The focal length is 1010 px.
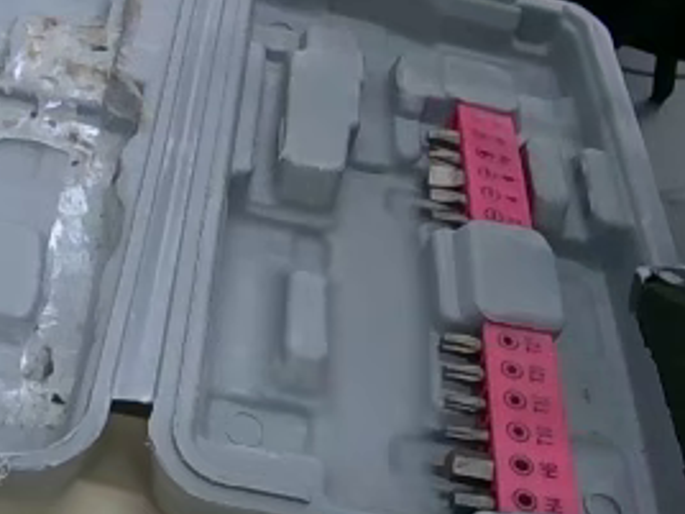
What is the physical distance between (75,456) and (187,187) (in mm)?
77

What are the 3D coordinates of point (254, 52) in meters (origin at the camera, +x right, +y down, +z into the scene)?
(-0.025, -0.057, 0.278)

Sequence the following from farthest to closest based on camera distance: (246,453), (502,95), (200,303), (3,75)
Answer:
(502,95)
(3,75)
(200,303)
(246,453)

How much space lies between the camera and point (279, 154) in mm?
250

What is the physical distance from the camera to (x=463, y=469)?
0.21 m

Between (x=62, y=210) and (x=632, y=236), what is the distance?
5.59 inches

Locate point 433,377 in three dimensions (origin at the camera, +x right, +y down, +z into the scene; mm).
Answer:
(19, 26, 226)

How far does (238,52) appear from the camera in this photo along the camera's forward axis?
26.8 centimetres

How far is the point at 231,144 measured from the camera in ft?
0.80

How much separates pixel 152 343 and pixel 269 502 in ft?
0.14

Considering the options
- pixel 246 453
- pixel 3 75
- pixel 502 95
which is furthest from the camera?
pixel 502 95

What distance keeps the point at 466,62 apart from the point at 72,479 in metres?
0.17

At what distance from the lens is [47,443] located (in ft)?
0.62

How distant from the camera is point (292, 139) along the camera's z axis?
9.95 inches

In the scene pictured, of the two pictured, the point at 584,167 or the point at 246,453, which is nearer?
the point at 246,453

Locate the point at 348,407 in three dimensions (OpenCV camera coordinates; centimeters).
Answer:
(0.1, 3.2, 21.4)

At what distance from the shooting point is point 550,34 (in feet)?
1.07

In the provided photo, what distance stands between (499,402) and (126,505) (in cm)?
7.9

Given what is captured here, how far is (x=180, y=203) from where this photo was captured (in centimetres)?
22.9

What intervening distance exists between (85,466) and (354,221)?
9.2cm

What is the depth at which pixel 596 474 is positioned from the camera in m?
0.22

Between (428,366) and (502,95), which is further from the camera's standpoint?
(502,95)

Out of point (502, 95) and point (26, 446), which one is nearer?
point (26, 446)
